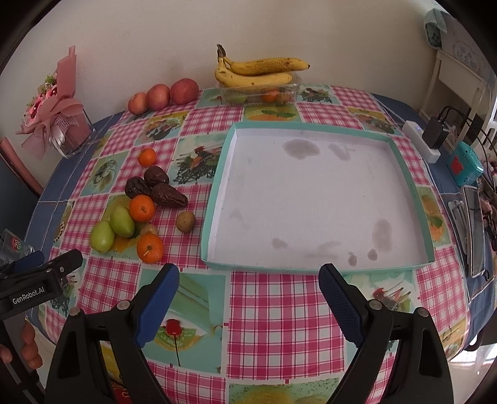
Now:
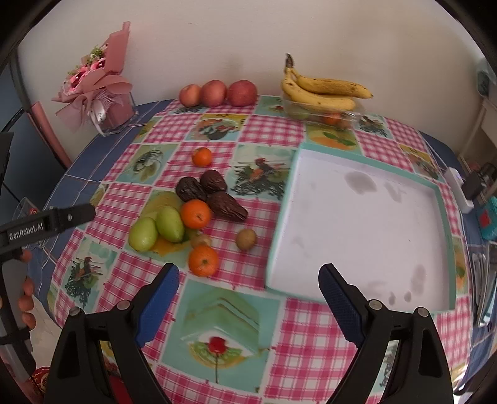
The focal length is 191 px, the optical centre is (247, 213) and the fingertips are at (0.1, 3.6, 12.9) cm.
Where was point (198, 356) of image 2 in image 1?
[159, 341]
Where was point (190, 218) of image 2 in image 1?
[136, 213]
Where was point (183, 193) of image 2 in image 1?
[131, 192]
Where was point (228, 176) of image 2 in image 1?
[171, 169]
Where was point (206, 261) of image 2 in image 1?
[150, 247]
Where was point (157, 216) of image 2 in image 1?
[110, 216]
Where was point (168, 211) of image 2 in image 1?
[117, 210]
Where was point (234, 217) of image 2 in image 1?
[174, 203]
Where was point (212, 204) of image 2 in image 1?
[153, 196]
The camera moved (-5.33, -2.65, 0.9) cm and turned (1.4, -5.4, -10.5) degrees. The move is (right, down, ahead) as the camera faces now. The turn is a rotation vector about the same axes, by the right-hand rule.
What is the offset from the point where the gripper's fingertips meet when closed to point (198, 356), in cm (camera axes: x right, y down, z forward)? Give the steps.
In image 1: (159, 341)
Lens distortion: too large to triangulate
Estimated depth ≈ 15.7 cm
Right of the camera ≈ -5.3 cm
Down from the camera ≈ 15.3 cm
From the fingertips = (right, down, depth) − fingertips = (-5.3, 15.3, 15.7) − (0.1, 3.6, 12.9) = (-5.4, 11.7, 2.8) cm
Between the fingers? no
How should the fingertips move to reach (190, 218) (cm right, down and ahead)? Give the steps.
In image 1: (136, 213)
Lens distortion: too large to triangulate
Estimated depth ≈ 22.5 cm
Right of the camera ≈ -7.0 cm
Down from the camera ≈ 0.7 cm
From the fingertips = (right, down, depth) − fingertips = (-7.0, 0.7, 22.5) − (0.1, 3.6, 12.9) = (-7.1, -2.9, 9.6) cm
Between the fingers? no
